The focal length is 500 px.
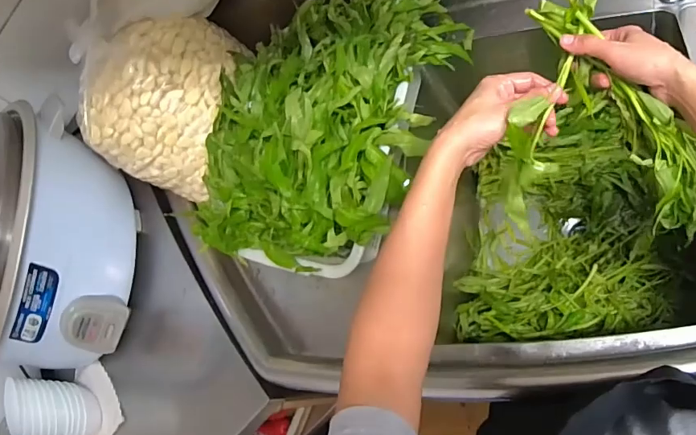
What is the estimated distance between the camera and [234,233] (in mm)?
634

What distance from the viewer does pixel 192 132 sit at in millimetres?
689

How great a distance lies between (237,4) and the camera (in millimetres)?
771

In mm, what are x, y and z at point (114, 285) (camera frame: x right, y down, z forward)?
(-395, 122, 754)

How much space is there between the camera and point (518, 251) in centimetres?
91.7

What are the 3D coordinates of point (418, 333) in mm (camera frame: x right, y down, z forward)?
(51, 91, 377)

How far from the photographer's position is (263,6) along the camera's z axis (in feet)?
2.50

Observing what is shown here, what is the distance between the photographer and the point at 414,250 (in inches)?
15.17

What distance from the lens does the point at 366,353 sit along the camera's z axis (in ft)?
1.19

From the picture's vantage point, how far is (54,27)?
0.70 meters

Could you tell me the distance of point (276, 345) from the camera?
67.5 centimetres
